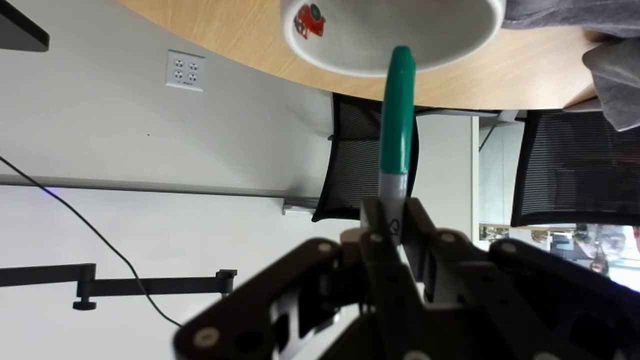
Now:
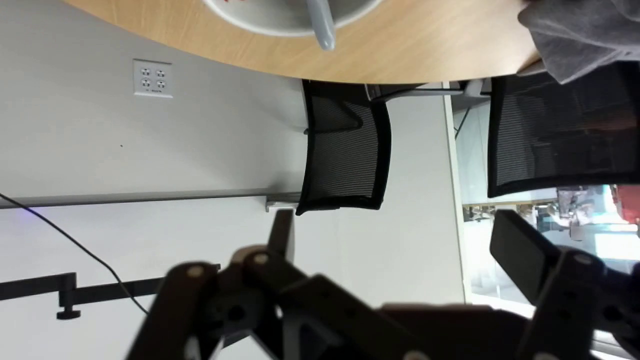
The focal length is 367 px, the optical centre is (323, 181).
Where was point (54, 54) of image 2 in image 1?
[92, 40]
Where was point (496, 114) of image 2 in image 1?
[529, 141]
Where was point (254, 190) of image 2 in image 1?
[273, 191]
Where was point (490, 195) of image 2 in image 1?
[513, 223]
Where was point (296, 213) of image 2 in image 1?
[312, 219]
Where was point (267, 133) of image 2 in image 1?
[291, 135]
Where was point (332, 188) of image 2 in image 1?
[351, 197]
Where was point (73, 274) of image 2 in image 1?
[93, 265]
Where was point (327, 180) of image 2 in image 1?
[347, 188]
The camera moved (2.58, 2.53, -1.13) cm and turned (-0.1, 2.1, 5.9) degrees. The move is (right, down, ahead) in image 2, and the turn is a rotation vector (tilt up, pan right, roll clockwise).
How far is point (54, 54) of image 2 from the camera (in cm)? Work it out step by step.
In image 1: (92, 40)
Lens distortion: small
With the camera's turn undone = (92, 40) rotated by (0.1, -2.1, -5.9) degrees = (59, 62)
Disparity in y = 62 - 54 = 8 px, too small to triangulate
Depth ≈ 109.6 cm
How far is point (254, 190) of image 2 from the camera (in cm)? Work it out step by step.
In image 1: (273, 191)
Lens distortion: small
With the camera's turn undone = (273, 191) rotated by (0.1, -2.1, -5.9) degrees = (261, 196)
Disparity in x = 261 - 254 = 7 px, too small to triangulate
Depth ≈ 142.5 cm
